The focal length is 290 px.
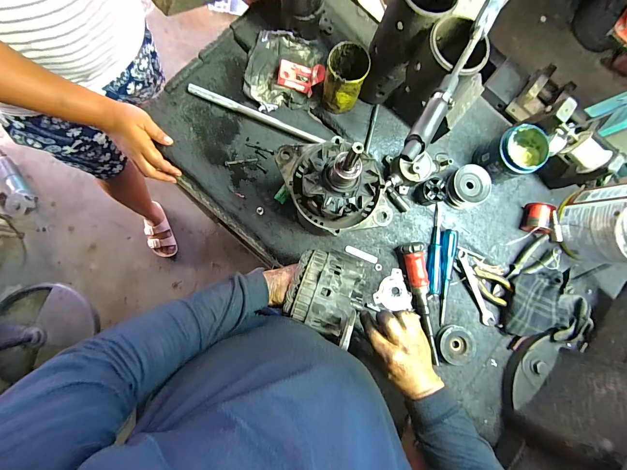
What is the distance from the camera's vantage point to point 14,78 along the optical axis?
43.0 cm

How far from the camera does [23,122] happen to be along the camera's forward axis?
0.622 metres

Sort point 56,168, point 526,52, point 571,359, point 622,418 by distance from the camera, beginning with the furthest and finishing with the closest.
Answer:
point 526,52, point 56,168, point 571,359, point 622,418

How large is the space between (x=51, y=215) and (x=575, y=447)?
5.956 ft

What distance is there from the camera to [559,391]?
20.88 inches

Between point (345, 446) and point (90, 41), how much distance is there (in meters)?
0.764

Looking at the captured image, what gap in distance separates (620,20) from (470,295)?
64.3 cm

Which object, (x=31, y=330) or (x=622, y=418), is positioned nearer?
(x=622, y=418)

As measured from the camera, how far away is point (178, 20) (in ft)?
4.971

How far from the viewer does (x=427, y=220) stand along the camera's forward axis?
0.614 metres

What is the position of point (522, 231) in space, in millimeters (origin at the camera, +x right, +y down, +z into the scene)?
(458, -8, 632)

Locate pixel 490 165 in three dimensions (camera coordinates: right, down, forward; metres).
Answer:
(0.363, -0.142, 0.591)

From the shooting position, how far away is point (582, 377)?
1.708 ft

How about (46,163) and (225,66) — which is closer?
(225,66)

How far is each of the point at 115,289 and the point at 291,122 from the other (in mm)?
1138

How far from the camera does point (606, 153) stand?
1.757ft

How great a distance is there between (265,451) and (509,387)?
0.582 metres

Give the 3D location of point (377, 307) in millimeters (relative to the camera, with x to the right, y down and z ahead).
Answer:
(129, 148, 586)

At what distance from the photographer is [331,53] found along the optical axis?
51.0 centimetres

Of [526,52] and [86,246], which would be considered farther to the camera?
[526,52]

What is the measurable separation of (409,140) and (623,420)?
0.520 metres

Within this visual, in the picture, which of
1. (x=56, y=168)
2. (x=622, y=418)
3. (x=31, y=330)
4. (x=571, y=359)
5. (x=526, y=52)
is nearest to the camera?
(x=622, y=418)

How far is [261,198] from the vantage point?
584 mm
